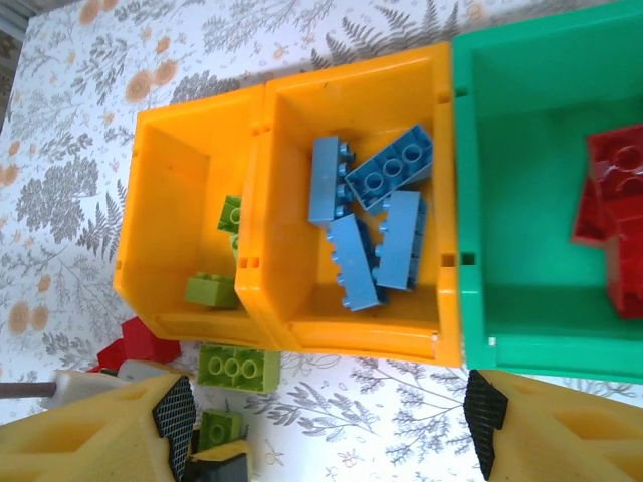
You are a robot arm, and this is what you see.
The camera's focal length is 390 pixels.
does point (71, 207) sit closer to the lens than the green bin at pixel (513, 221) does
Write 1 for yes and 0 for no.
0

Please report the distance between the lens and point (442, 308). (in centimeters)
It's 19.9 cm away.

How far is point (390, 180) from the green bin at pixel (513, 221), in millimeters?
Approximately 85 mm.

